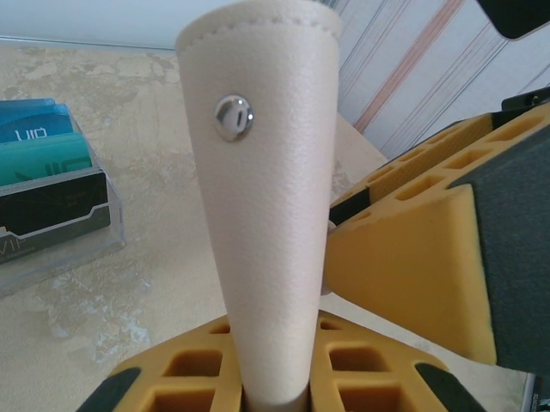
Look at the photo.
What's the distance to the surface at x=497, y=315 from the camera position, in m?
0.062 meters.
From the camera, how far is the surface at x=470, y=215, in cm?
6.0 centimeters.
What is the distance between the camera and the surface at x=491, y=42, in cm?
57.8 centimeters.
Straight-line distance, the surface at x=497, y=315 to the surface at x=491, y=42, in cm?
68.9 centimeters.
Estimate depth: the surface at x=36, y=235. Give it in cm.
24.2 centimeters.
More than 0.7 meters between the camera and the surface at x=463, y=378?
No.
